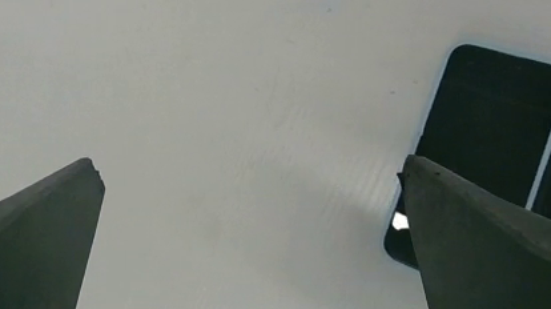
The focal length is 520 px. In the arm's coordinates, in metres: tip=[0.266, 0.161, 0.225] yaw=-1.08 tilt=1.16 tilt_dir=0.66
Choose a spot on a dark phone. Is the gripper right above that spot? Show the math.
Dark phone: at (497, 101)
Going straight down, the gripper lands at: (369, 208)
Gap right in the picture ≈ 0.083 m
Gap up in the picture ≈ 0.062 m
Picture right, in the arm's axes = (cos(yaw), sin(yaw)) = (cos(-1.08), sin(-1.08)) = (0.471, -0.882)
Picture up, in the arm's axes = (-sin(yaw), cos(yaw)) = (0.882, 0.471)
Move = gap right × picture right + gap up × picture up = 0.083 × (0.471, -0.882) + 0.062 × (0.882, 0.471) = (0.094, -0.044) m
Goal = tip + move = (0.266, 0.161) + (0.094, -0.044) = (0.360, 0.117) m
Length of the move = √(0.094² + (-0.044)²) = 0.104 m
Lined up (within 0.02 m)? 0.104 ≥ 0.02, so no
